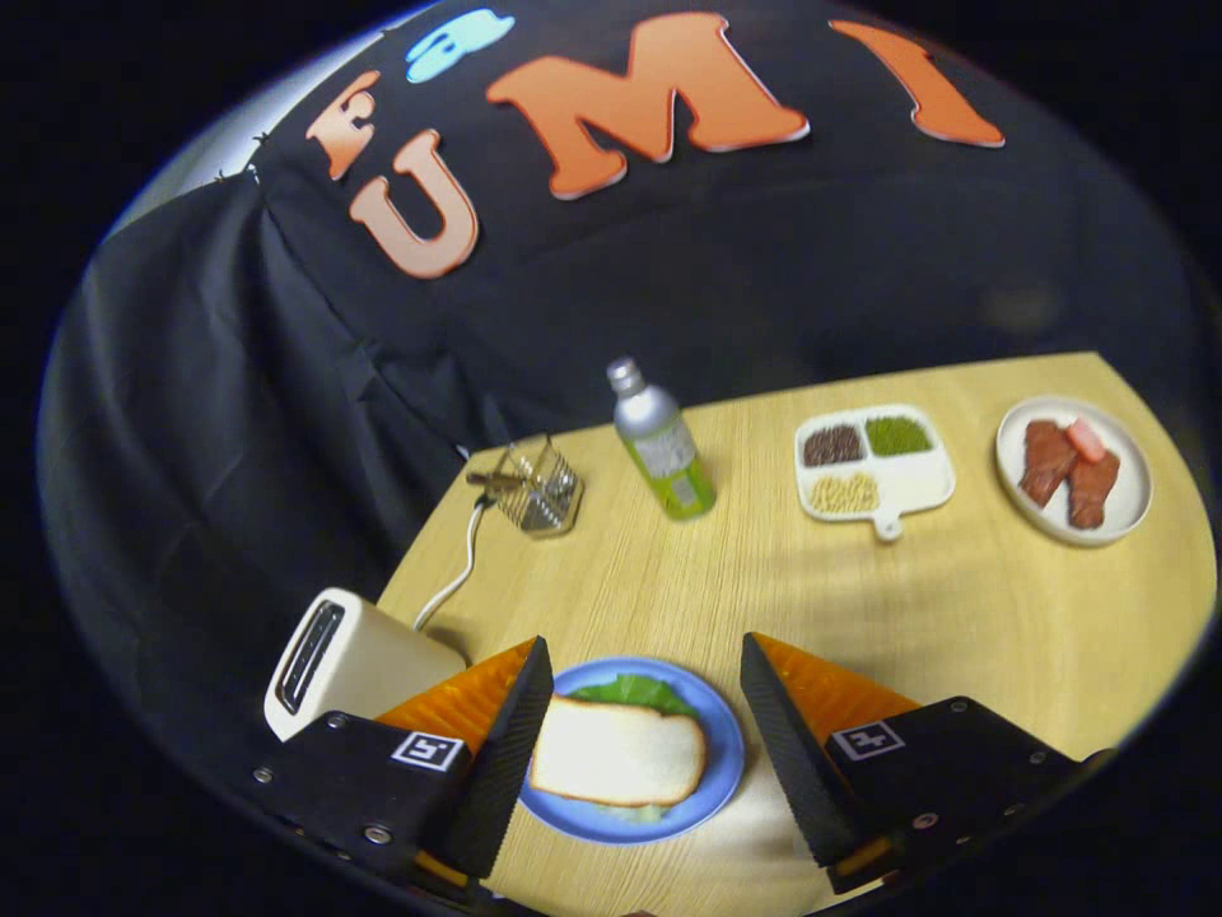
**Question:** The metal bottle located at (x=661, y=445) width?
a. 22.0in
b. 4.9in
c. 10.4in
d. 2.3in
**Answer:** d

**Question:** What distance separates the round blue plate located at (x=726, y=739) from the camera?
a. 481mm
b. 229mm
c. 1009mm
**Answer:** b

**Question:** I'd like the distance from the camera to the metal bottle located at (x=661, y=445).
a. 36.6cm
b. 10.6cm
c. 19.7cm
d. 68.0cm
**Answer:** a

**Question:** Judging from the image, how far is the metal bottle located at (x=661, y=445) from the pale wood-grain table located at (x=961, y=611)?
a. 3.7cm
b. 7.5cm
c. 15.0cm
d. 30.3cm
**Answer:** d

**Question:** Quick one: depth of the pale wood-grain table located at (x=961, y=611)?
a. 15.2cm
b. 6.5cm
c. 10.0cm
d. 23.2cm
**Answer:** d

